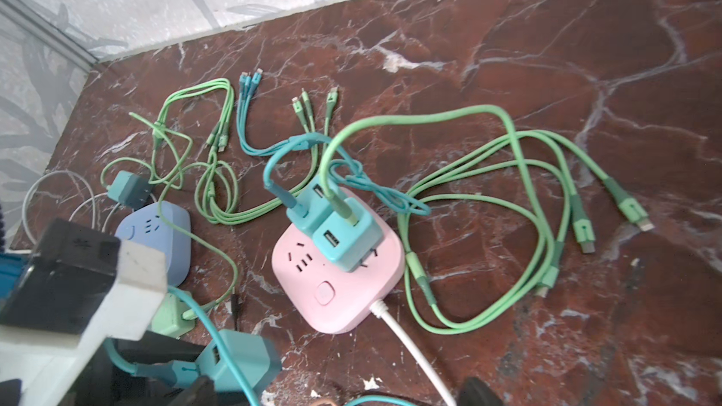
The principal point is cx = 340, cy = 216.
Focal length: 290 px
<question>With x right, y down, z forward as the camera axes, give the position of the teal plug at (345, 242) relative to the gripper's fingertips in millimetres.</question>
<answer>9, -39, 95</answer>
